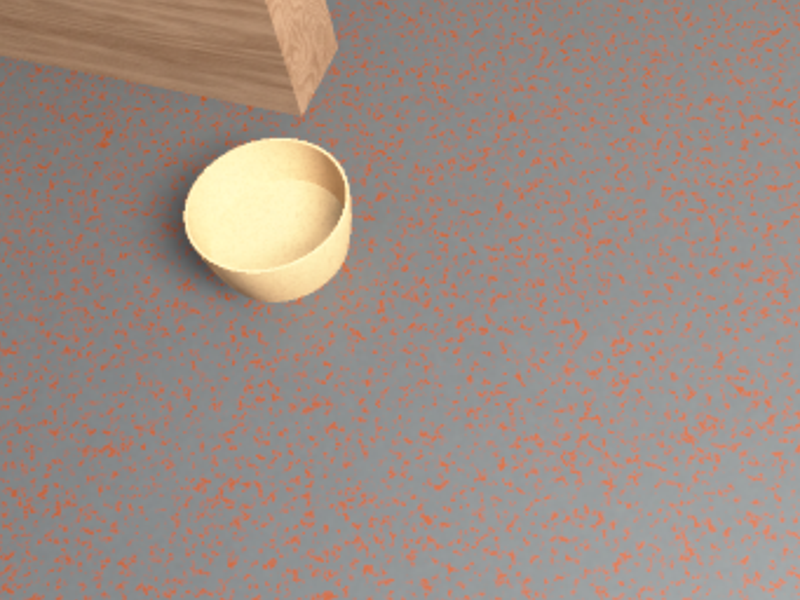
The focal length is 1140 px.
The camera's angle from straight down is 33 deg.
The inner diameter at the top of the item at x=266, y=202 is 6.1 cm.
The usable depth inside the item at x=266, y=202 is 2.1 cm.
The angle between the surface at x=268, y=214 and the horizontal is 0 deg.
